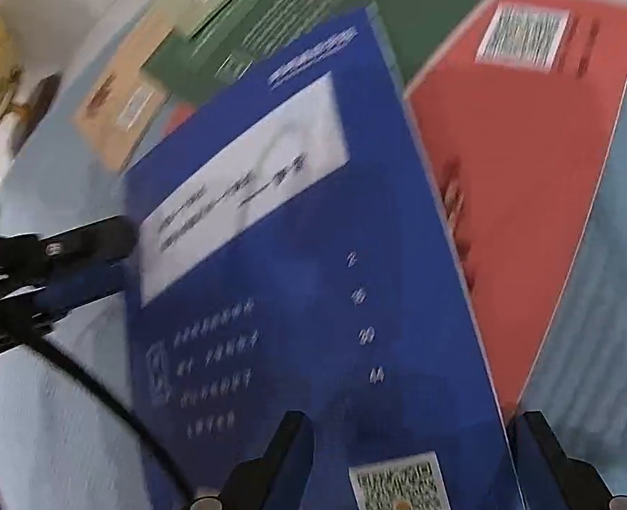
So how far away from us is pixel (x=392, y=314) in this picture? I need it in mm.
About 140 millimetres.
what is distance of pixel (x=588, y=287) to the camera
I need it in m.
About 0.124 metres.
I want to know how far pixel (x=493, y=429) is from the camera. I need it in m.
About 0.113 metres.
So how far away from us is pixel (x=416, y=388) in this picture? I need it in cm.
About 12.9 centimetres.
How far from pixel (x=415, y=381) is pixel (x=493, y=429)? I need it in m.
About 0.029 metres.
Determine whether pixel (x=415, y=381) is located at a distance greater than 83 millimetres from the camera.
Yes.
